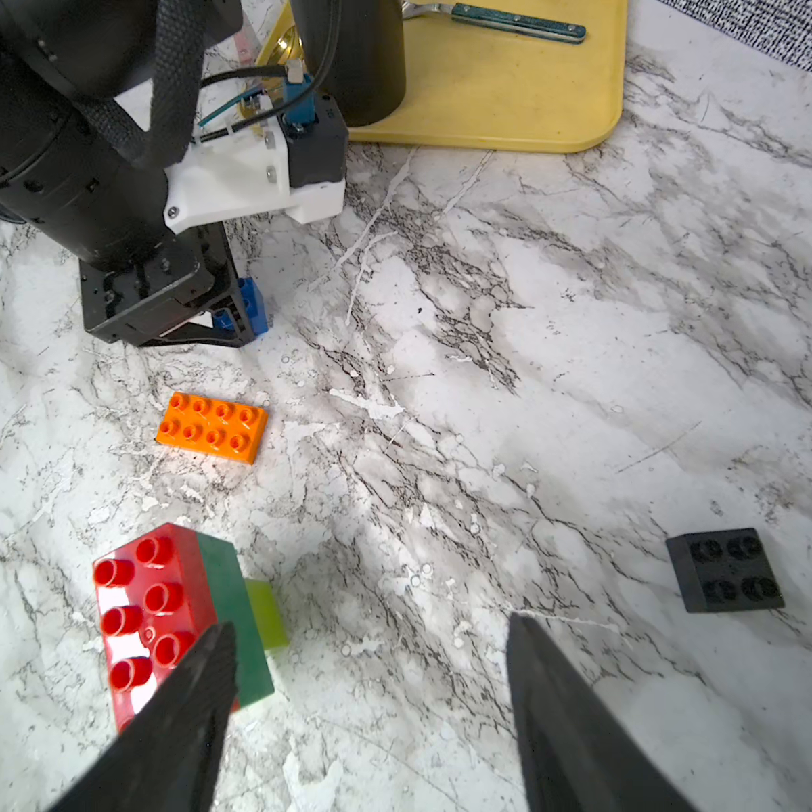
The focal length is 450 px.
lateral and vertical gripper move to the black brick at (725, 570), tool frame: Right by 6.3 inches, down by 2.8 inches.
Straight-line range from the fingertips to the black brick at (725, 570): 7.7 inches.
